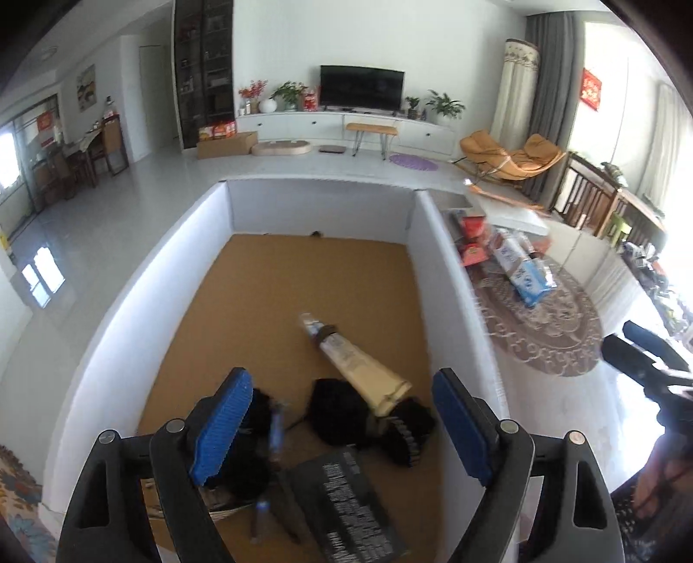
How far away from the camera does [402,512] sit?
0.531ft

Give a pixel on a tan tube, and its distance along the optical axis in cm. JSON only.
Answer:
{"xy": [360, 368], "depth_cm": 21.3}

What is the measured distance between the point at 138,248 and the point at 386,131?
2289mm

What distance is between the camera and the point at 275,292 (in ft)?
1.048

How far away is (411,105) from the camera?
2.216 m

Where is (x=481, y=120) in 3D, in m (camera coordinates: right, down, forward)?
(1.589, -2.019, 2.159)

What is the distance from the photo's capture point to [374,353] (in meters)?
0.272

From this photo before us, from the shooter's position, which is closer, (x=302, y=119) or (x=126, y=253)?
(x=126, y=253)

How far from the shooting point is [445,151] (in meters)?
2.421

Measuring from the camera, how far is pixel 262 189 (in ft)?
1.165

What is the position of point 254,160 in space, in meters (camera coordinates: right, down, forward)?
(-0.815, -1.349, 2.220)

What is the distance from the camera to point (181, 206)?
1.654 m

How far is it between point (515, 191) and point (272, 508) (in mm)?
3020

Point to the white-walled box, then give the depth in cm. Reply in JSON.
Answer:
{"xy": [182, 277], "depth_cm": 27.8}

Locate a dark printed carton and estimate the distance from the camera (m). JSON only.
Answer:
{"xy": [347, 503], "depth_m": 0.140}

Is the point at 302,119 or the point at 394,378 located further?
the point at 302,119

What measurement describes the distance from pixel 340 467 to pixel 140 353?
0.208 metres

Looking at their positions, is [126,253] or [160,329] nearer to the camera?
[160,329]

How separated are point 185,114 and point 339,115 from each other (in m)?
1.884

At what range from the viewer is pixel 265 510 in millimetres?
154
